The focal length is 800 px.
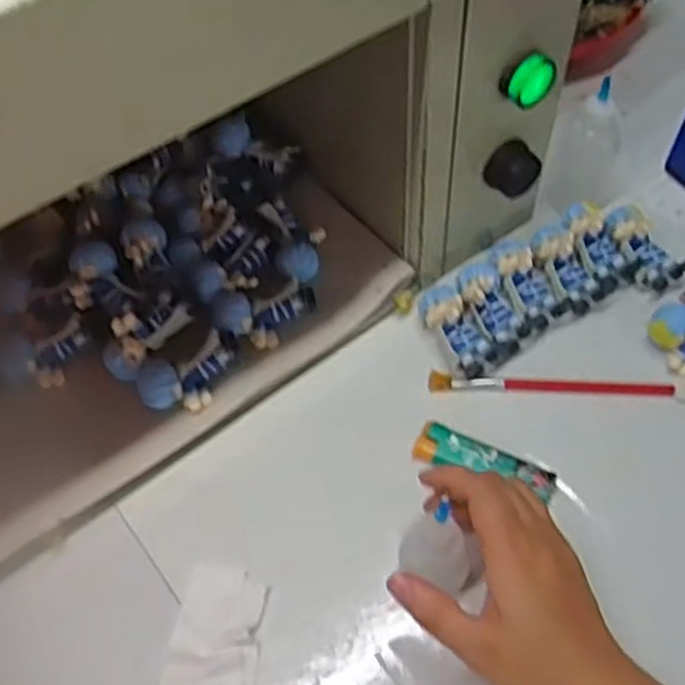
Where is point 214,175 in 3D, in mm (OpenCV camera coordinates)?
(-82, -108, 520)

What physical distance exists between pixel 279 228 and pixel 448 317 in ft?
0.396

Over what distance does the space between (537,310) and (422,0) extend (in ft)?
0.706

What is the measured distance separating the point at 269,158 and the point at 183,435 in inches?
7.52

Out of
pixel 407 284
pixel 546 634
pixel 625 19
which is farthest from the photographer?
pixel 625 19

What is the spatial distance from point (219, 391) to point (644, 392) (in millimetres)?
252

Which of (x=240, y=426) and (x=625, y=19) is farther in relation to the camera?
(x=625, y=19)

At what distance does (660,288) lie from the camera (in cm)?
51.0

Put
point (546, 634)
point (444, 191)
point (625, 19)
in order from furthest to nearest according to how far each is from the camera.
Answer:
point (625, 19) → point (444, 191) → point (546, 634)

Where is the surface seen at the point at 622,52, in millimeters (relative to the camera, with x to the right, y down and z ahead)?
(226, -234, 644)

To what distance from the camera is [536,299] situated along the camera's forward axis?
0.492m

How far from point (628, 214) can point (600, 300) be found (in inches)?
2.57

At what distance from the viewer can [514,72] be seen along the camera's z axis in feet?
1.338

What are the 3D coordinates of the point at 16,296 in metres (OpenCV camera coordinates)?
(-0.202, -0.029, 0.502)

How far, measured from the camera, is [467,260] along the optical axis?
526 mm

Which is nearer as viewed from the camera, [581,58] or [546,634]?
[546,634]

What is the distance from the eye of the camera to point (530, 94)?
413 millimetres

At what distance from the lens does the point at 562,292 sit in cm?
49.9

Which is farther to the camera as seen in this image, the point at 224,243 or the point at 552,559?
the point at 224,243

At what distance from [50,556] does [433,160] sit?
0.970ft

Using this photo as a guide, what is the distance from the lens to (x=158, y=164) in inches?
20.90

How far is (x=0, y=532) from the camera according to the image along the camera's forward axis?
0.427 meters

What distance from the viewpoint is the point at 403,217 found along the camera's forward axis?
0.475 meters
